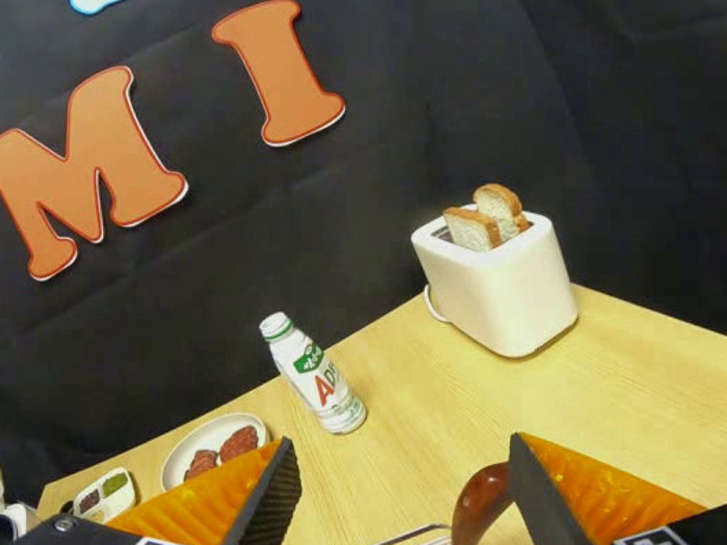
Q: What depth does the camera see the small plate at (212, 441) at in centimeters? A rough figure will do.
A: Around 61 centimeters
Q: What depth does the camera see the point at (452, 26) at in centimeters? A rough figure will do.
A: Around 71 centimeters
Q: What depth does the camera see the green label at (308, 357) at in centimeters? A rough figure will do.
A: Around 48 centimeters
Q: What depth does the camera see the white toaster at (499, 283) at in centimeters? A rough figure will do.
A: Around 45 centimeters
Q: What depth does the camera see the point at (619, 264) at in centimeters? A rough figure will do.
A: Around 88 centimeters
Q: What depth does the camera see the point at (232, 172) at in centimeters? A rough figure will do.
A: Around 68 centimeters
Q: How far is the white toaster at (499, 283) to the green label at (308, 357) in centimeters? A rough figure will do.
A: Around 23 centimeters
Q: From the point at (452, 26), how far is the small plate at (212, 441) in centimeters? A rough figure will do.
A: Around 92 centimeters
